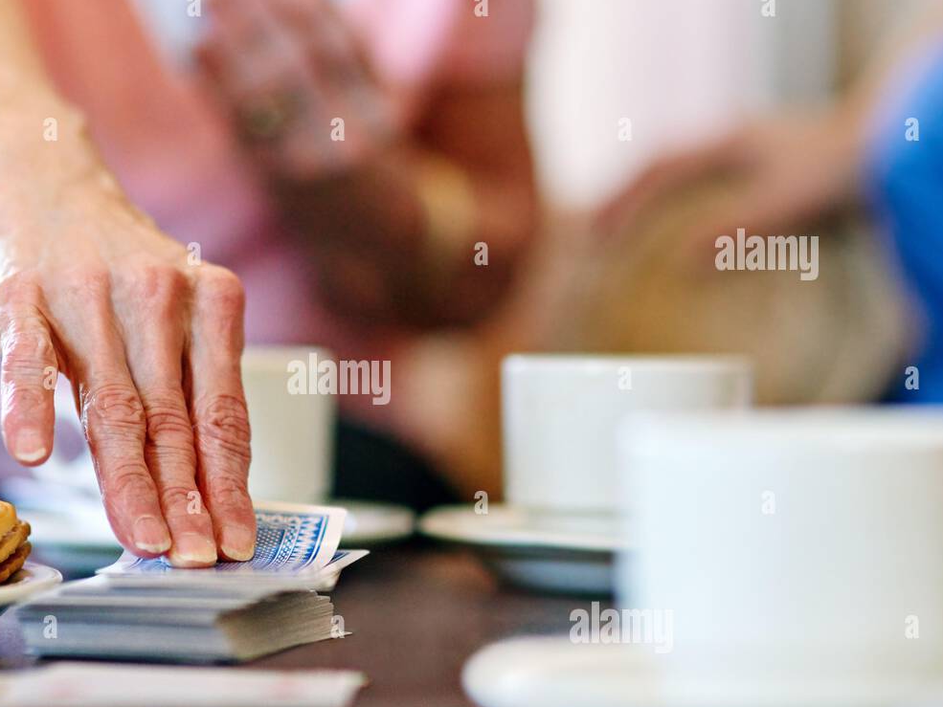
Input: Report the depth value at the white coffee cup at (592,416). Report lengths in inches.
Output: 25.5
